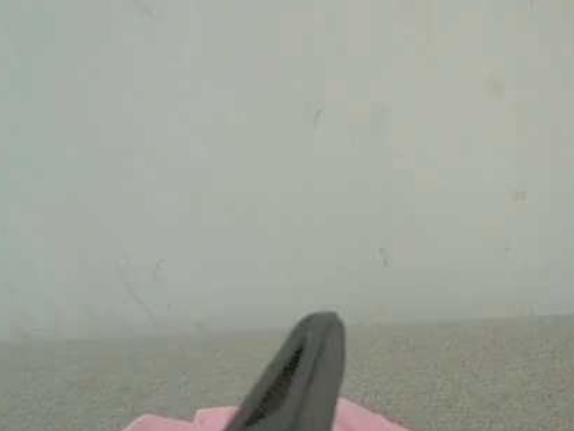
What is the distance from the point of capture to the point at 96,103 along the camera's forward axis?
0.64m

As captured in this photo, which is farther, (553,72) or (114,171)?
(114,171)

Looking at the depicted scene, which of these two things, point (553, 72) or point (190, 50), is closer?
point (553, 72)

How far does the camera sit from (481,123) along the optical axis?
0.51m

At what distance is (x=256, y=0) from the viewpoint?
0.54m

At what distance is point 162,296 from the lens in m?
0.72

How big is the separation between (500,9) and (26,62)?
0.40 metres

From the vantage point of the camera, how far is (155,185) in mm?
658

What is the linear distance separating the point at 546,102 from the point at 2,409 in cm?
41.9

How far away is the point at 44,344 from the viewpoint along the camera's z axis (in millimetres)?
600

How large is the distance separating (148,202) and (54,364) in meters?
0.17

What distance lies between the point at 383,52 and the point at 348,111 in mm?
57

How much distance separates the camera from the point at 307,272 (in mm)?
638

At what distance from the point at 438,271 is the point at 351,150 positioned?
0.13 m

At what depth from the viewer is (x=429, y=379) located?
0.39 metres

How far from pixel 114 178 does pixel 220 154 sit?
110 mm

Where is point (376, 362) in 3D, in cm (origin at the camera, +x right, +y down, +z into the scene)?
(5.3, 9.1, 42.4)

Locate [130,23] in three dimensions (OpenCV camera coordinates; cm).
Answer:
(-11.7, -14.8, 59.4)

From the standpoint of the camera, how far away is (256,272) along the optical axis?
0.66 meters

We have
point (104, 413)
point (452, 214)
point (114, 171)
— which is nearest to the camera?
point (104, 413)

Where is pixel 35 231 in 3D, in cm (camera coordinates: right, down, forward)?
(-23.1, 1.8, 74.0)

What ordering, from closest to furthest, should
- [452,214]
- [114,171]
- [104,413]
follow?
[104,413]
[452,214]
[114,171]
